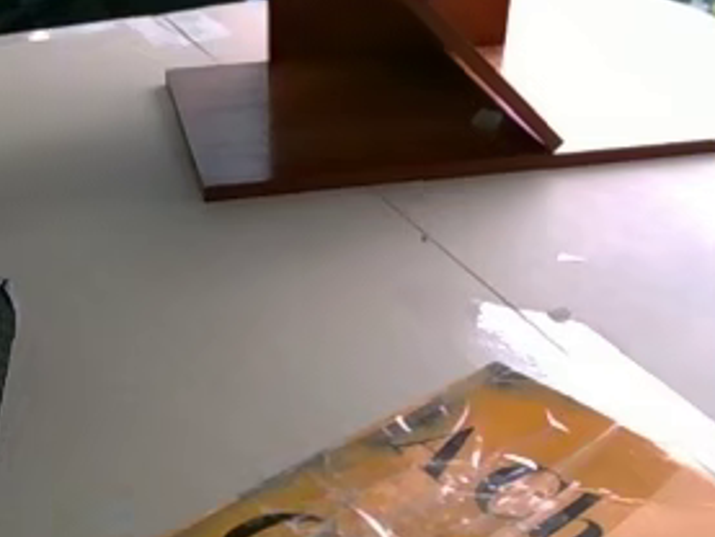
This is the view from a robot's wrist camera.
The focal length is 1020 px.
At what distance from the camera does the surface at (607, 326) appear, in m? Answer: The surface at (607, 326) appears at a camera distance of 0.388m.
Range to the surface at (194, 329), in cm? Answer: The surface at (194, 329) appears at a camera distance of 37.9cm.
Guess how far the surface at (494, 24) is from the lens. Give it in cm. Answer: The estimated depth of the surface at (494, 24) from the camera is 61.9cm.
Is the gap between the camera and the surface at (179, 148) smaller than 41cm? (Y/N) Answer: N.
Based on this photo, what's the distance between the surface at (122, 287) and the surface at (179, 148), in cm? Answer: The estimated distance from the surface at (179, 148) to the surface at (122, 287) is 13.3cm.
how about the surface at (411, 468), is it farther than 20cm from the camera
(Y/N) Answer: Y.
